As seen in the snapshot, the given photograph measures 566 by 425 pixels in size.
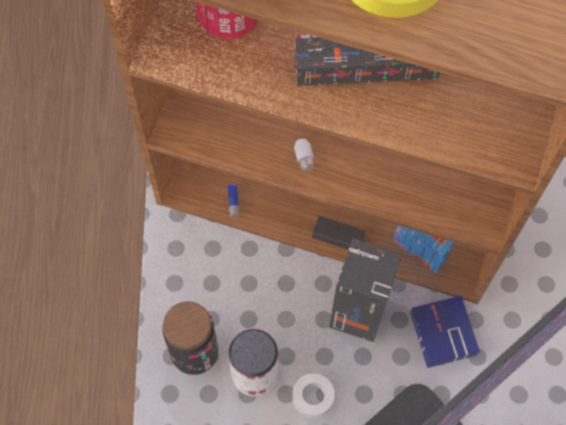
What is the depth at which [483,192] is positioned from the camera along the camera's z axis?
1389mm

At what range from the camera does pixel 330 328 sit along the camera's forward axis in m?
1.530

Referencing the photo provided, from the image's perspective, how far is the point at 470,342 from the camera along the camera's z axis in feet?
4.909

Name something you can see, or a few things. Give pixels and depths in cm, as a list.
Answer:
- box [424,247]: 151.2 cm

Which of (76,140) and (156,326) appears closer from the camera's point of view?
(156,326)

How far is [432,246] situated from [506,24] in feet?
1.709

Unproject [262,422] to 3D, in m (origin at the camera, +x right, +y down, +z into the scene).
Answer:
(-0.029, 0.296, 1.477)

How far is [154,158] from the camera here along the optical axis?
57.84 inches

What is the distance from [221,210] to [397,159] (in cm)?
31.5

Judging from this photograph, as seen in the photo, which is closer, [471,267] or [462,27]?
[462,27]

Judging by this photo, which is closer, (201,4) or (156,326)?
(201,4)

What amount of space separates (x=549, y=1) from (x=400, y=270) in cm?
60.3

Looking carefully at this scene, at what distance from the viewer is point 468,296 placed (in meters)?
1.541

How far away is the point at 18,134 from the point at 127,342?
63.4cm

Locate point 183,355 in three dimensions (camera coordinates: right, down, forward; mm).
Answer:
(-133, 190, 1398)

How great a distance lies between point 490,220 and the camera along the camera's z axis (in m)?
1.374

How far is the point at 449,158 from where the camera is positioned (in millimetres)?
1189

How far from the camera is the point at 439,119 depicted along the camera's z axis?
1.209 metres
